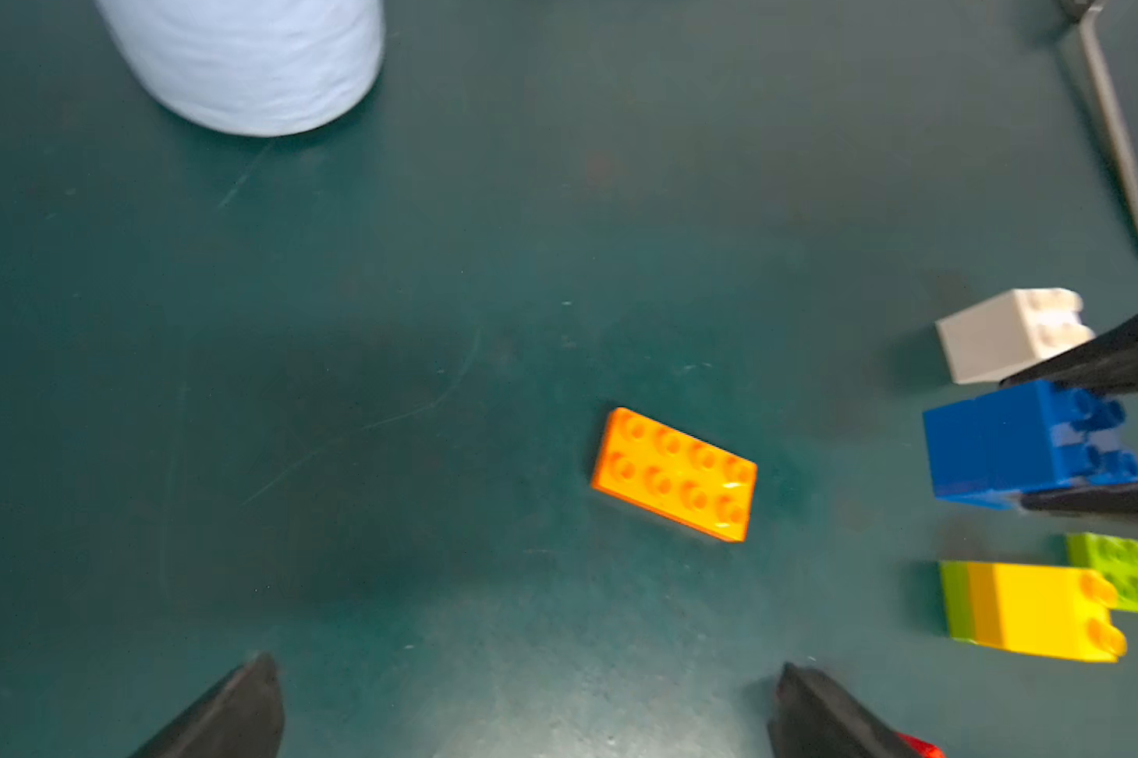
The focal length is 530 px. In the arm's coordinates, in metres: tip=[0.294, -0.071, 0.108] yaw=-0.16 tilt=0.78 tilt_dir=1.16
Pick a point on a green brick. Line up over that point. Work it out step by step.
Green brick: pixel (955, 572)
Going straight down, the gripper lands at: (467, 637)
Error right in the image ≈ 0.209 m
Error up in the image ≈ 0.018 m
Image right, in the arm's axes = (cos(yaw), sin(yaw)) = (cos(-0.16), sin(-0.16)) = (0.987, -0.159)
Image up, in the arm's axes = (-sin(yaw), cos(yaw)) = (0.159, 0.987)
Move = error right · image right + error up · image up = 0.209 · (0.987, -0.159) + 0.018 · (0.159, 0.987) = (0.209, -0.015) m
Goal = tip + move = (0.294, -0.071) + (0.209, -0.015) = (0.503, -0.086) m
Length of the move = √(0.209² + (-0.015)²) = 0.210 m
Lined up to begin with (within 0.02 m)? 0.210 ≥ 0.02, so no
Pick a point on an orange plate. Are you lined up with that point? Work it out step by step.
Orange plate: pixel (658, 469)
Going straight down, the gripper lands at: (467, 637)
Error right in the image ≈ 0.074 m
Error up in the image ≈ 0.057 m
Image right, in the arm's axes = (cos(yaw), sin(yaw)) = (cos(-0.16), sin(-0.16)) = (0.987, -0.159)
Image up, in the arm's axes = (-sin(yaw), cos(yaw)) = (0.159, 0.987)
Move = error right · image right + error up · image up = 0.074 · (0.987, -0.159) + 0.057 · (0.159, 0.987) = (0.082, 0.044) m
Goal = tip + move = (0.294, -0.071) + (0.082, 0.044) = (0.376, -0.027) m
Length of the move = √(0.082² + 0.044²) = 0.093 m
Lined up (within 0.02 m)? 0.093 ≥ 0.02, so no
